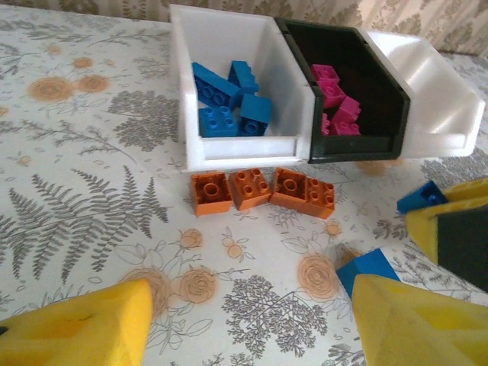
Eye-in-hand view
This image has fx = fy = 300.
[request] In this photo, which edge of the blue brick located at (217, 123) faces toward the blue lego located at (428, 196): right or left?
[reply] Right.
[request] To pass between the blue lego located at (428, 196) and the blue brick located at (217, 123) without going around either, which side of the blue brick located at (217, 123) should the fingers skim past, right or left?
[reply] Right.
